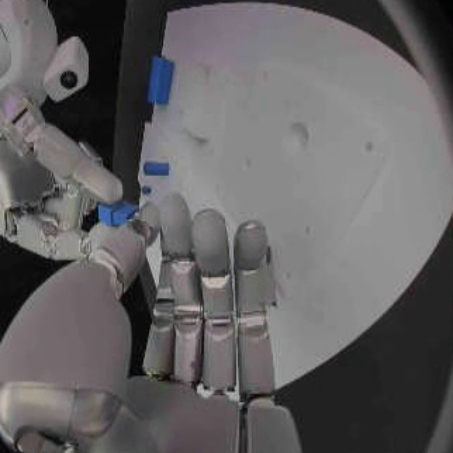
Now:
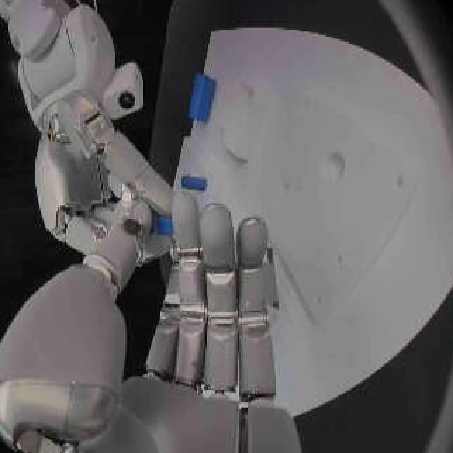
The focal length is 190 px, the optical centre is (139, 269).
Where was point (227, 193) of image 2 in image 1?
[189, 175]
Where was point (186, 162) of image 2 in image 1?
[148, 148]
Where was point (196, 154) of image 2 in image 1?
[157, 139]
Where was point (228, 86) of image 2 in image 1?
[186, 67]
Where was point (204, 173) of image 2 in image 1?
[166, 158]
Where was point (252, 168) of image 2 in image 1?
[213, 147]
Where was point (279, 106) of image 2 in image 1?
[238, 81]
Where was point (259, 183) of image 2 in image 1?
[221, 162]
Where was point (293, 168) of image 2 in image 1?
[255, 143]
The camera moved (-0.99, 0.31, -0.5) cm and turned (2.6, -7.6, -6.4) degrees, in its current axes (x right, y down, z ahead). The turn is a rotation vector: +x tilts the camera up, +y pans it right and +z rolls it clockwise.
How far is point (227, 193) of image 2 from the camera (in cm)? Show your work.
Match in image 1: (189, 175)
Lens distortion: too large to triangulate
Estimated depth ≈ 21.3 cm
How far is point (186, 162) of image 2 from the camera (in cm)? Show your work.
Match in image 1: (148, 148)
Lens distortion: too large to triangulate
Estimated depth ≈ 31.3 cm
